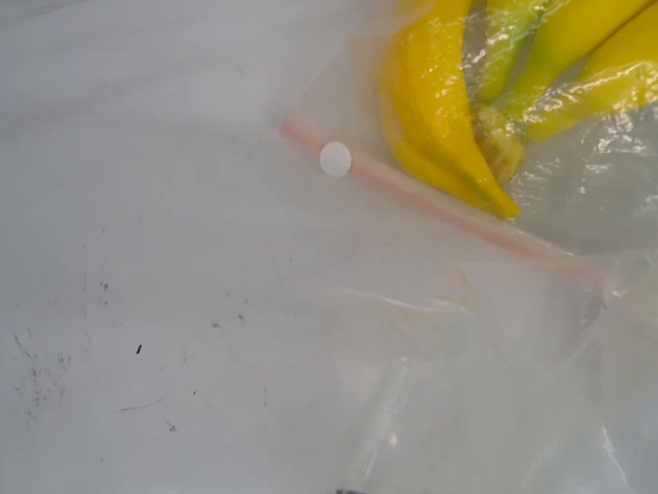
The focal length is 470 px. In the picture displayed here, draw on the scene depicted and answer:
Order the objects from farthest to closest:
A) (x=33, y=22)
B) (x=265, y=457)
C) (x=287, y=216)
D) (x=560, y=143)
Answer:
(x=33, y=22) → (x=287, y=216) → (x=265, y=457) → (x=560, y=143)

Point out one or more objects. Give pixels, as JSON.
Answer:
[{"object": "zip-top bag", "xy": [626, 466]}]

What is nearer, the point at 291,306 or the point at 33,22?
the point at 291,306

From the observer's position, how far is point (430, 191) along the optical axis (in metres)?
0.24

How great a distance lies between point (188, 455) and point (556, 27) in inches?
9.15

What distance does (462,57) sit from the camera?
0.19 metres

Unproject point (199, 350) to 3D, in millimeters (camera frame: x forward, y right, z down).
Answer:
(231, -63, 47)

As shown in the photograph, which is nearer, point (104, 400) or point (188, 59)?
point (104, 400)

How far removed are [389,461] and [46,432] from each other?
0.530 feet

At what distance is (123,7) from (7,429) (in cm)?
21.1

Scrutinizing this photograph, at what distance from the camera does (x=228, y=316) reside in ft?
0.77

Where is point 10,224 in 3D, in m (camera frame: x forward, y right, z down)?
(0.243, -0.159, -0.010)

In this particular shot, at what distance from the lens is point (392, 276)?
238mm

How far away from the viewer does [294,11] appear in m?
0.27

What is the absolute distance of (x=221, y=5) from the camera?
0.27m

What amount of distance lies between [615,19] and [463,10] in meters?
0.06

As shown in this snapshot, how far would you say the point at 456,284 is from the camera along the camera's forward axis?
23.7 centimetres

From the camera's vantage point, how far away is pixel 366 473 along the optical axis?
0.22 meters
